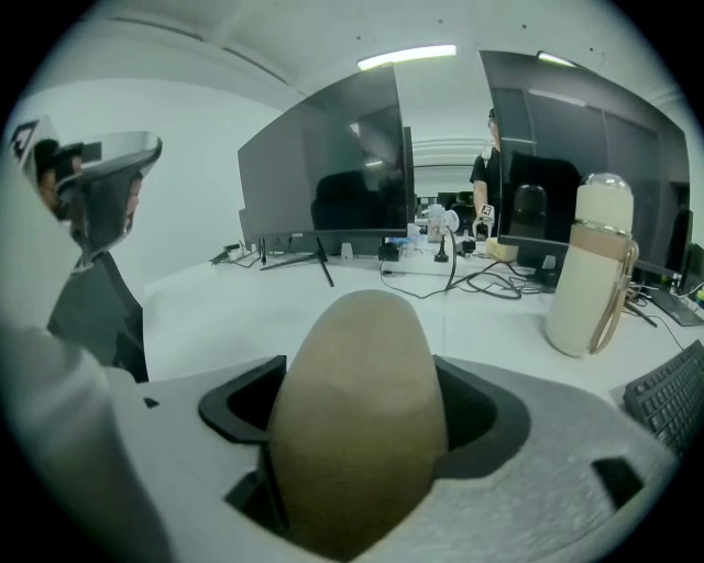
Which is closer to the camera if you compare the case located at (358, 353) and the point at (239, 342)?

In the depth comparison of the case located at (358, 353) and the point at (239, 342), the closer one is the case located at (358, 353).

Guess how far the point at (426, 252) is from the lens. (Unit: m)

The z-distance from the camera to the point at (426, 252) is 0.598 m.

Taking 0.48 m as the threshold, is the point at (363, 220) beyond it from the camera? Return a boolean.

False

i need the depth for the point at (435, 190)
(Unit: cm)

In camera coordinates, the point at (435, 190) has a depth of 303.2 cm.

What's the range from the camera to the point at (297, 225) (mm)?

The distance between the lens and the point at (297, 225) is 471 mm.

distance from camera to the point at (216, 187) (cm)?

The point at (216, 187) has a depth from the camera of 131.3 cm.

